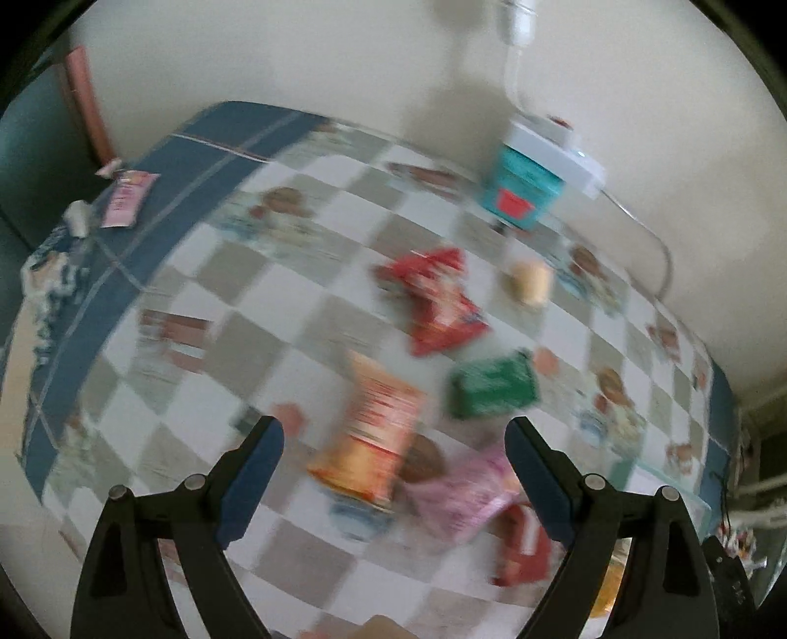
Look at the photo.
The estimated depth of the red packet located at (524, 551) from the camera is 18 cm.
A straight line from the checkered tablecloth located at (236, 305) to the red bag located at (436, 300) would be 18 cm long.
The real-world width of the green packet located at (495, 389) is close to 5 cm.
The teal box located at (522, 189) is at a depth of 29 cm.
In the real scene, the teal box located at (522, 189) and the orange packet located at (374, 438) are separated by 30 cm, point to point.
